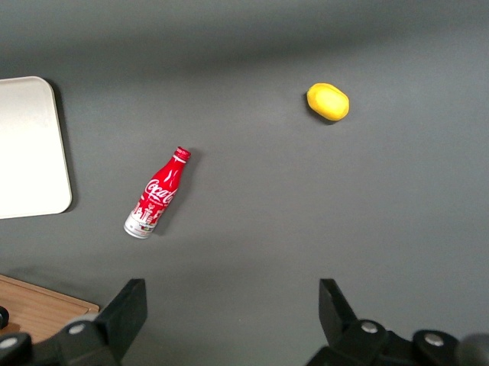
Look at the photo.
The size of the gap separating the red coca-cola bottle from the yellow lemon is 235 millimeters.
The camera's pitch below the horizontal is 83°.
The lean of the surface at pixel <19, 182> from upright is 90°.
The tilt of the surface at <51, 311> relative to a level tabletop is 90°.
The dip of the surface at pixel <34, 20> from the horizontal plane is 0°.
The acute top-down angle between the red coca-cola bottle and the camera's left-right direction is 57°.
